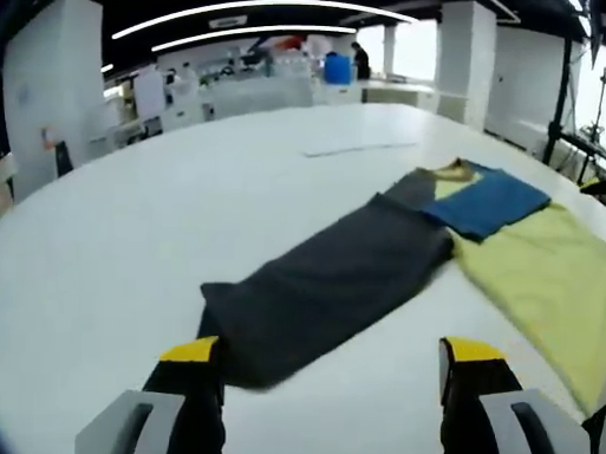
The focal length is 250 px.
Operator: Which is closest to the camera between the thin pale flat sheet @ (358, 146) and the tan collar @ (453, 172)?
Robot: the tan collar
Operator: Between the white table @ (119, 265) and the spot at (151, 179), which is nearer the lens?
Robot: the white table @ (119, 265)
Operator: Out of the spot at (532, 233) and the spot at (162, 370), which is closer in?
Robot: the spot at (162, 370)
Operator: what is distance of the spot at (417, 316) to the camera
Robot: 0.187 metres
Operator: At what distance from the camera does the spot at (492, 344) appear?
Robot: 0.148 metres
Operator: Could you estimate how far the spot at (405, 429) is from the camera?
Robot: 0.116 metres
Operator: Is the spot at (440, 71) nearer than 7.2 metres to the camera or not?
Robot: yes
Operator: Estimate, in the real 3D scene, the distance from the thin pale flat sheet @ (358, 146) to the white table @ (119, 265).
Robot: 0.506 metres
